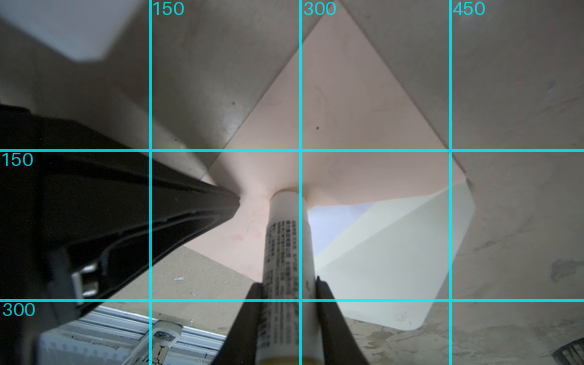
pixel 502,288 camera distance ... 181 mm
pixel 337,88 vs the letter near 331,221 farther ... The letter near 331,221
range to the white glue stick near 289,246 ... 94 mm
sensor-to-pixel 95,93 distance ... 96 mm
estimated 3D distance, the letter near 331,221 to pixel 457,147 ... 79 mm
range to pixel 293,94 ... 95 mm
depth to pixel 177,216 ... 89 mm
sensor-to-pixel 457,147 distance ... 110 mm
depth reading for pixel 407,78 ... 91 mm
